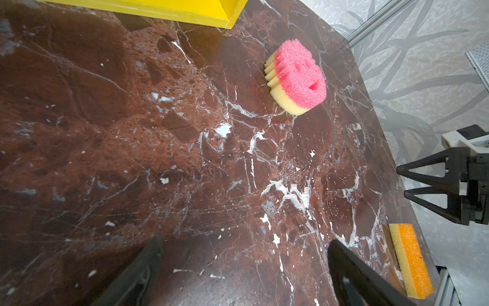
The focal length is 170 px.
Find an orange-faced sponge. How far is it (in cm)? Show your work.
Position in the image: (410, 262)
Edges: (398, 264), (422, 256)
Size in the image = √((422 - 398)² + (264 - 256)²) = 25 px
True size ≈ 5.1 cm
Distance = focal length × true size / size in the image = 170 × 5.1 / 25 = 34.7 cm
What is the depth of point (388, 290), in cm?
6.1
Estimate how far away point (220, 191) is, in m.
0.16
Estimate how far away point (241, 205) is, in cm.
17.2
